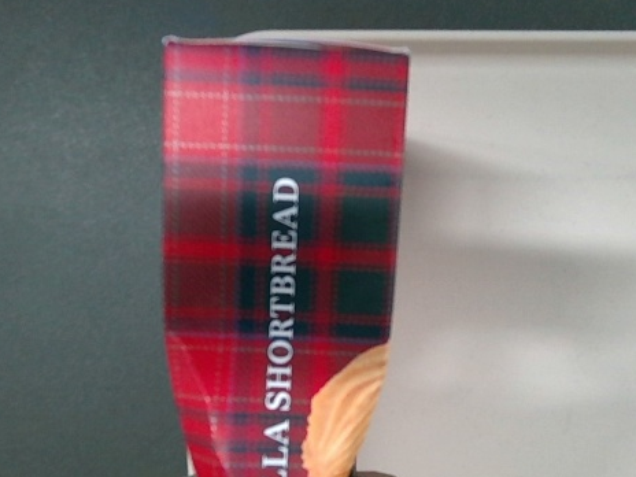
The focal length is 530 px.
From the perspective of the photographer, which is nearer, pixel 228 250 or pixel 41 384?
pixel 228 250

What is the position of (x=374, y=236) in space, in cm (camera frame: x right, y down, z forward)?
(0.9, 0.0, 8.1)

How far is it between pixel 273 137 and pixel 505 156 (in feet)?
0.475

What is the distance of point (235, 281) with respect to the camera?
0.081 m

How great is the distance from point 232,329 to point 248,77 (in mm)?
38

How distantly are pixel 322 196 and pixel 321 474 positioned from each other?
4.3 cm

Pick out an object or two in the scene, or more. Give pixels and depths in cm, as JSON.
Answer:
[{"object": "red cookie box", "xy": [284, 321], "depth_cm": 8.1}]

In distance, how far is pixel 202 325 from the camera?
0.081 m

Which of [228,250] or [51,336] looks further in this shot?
[51,336]

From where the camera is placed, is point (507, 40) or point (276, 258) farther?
point (507, 40)

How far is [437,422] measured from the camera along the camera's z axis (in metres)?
0.209

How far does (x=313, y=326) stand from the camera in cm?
8.1

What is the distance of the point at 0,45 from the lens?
7.92 inches

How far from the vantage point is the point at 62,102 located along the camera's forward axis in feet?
0.664

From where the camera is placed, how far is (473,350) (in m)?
0.207

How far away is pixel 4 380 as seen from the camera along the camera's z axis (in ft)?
0.690

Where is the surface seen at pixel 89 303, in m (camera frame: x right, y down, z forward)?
(-0.089, 0.026, 0.208)
